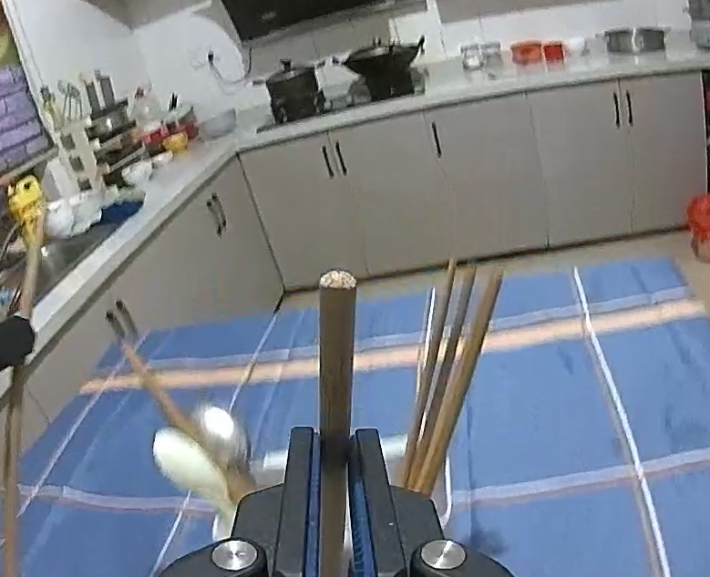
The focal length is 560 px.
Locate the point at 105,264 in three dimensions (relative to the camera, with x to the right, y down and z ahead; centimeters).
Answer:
(-62.3, -6.1, 130.4)

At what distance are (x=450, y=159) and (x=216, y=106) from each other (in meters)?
1.271

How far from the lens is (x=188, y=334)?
2.547 ft

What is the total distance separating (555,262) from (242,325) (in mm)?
1761

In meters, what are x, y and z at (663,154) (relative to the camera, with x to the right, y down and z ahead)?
(1.268, -0.550, 2.005)

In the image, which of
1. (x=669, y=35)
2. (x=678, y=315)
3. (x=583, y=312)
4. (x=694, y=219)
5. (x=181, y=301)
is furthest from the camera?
(x=669, y=35)

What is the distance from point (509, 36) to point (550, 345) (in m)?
2.240

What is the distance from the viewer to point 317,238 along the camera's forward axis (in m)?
2.404

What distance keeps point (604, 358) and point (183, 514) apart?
43.2cm

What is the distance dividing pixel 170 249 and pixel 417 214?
1.062m

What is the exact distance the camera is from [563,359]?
21.02 inches

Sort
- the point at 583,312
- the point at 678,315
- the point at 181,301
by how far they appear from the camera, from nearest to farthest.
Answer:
the point at 678,315 → the point at 583,312 → the point at 181,301

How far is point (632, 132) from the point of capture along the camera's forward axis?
6.508 feet

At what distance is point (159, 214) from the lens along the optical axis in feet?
5.178

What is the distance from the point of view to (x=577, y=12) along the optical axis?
224.8cm

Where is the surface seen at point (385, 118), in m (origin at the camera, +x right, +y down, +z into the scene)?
(0.120, -0.660, 2.103)

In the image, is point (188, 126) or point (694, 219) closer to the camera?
point (694, 219)

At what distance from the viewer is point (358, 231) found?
236.5 centimetres

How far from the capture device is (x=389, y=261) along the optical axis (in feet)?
7.924

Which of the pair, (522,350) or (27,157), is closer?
(522,350)

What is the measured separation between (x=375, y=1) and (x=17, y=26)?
1.514 meters

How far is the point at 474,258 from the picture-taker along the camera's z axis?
235.8 centimetres

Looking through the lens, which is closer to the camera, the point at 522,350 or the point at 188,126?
the point at 522,350
